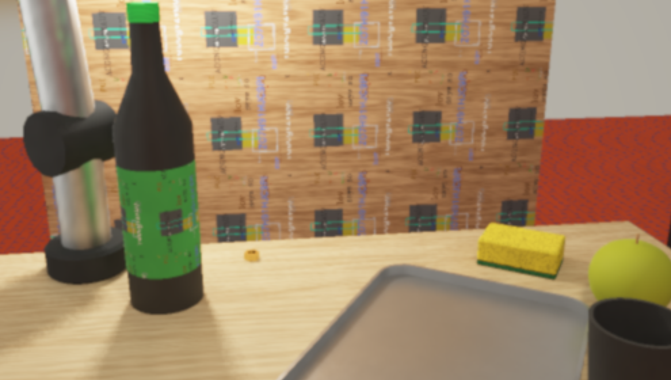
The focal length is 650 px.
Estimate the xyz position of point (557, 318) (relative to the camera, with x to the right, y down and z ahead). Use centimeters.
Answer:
(21.7, 12.5, 64.5)

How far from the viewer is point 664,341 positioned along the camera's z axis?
47.1cm

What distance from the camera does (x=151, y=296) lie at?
0.648m

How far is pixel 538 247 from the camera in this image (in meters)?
0.729

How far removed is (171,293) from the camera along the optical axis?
0.650 metres

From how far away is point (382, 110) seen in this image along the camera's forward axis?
3.620 ft

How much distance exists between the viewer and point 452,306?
66.7 centimetres

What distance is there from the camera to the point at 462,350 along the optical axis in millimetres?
591

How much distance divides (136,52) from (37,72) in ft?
0.468

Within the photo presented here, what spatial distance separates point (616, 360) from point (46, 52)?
0.581m

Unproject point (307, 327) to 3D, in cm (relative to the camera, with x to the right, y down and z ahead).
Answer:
(-2.8, 13.2, 63.3)

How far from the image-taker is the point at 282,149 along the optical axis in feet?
3.616

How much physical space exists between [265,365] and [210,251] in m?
0.252
